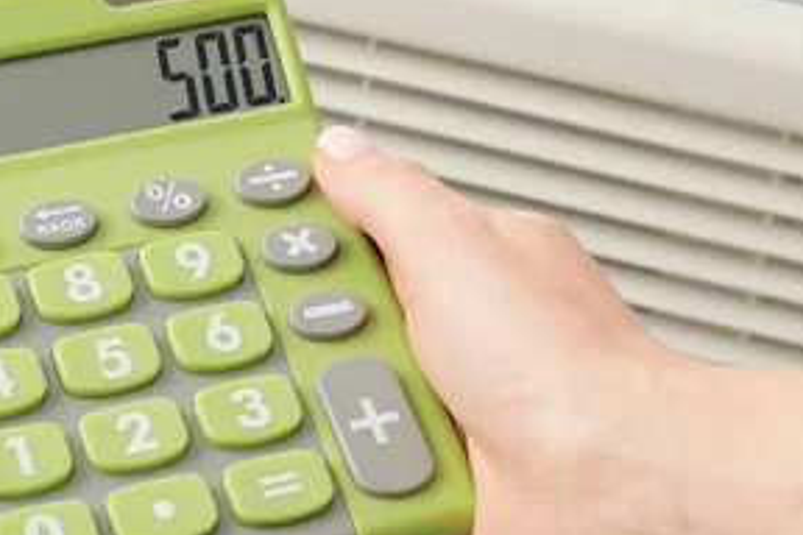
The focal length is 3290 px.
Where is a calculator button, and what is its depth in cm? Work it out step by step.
Position in the image: (375, 427)
Edge pixels: (341, 360), (408, 491)
Apparent span = √((408 − 341)² + (491 − 360)²) = 147 px
Actual span ≈ 3.1 cm
Distance from the camera = focal length × actual span ÷ apparent span = 3290 × 3.1 ÷ 147 = 69.4 cm
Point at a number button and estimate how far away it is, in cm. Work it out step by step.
Position in the image: (135, 436)
Edge pixels: (82, 444), (188, 430)
Apparent span = √((188 − 82)² + (444 − 430)²) = 107 px
Actual span ≈ 2.2 cm
Distance from the camera = focal length × actual span ÷ apparent span = 3290 × 2.2 ÷ 107 = 67.6 cm
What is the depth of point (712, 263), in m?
0.84
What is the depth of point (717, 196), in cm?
82.4
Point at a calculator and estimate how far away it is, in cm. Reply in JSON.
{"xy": [124, 291], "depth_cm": 71.1}
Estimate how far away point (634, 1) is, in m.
0.81
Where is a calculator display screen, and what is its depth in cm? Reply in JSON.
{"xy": [59, 96], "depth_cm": 73.9}
